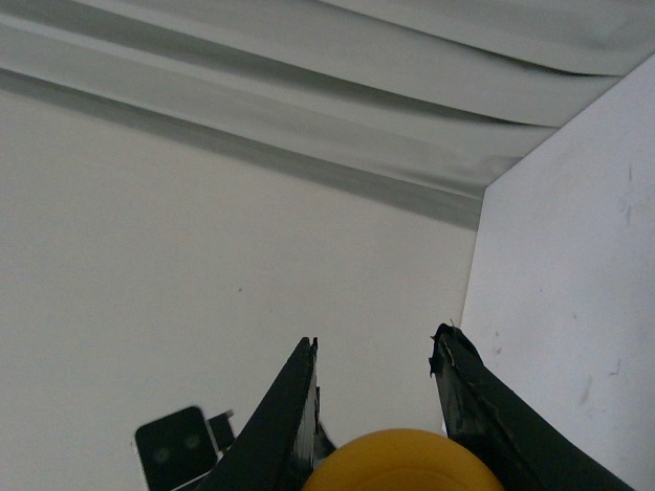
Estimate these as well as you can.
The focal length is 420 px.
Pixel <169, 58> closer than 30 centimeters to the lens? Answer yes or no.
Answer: No.
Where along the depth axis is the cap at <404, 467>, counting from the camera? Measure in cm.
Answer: 6.4 centimeters.
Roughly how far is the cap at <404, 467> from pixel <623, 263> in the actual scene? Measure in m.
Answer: 0.474 meters.
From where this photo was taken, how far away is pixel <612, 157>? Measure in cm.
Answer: 49.1 centimeters.
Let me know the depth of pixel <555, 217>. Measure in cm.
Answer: 57.9 centimeters.
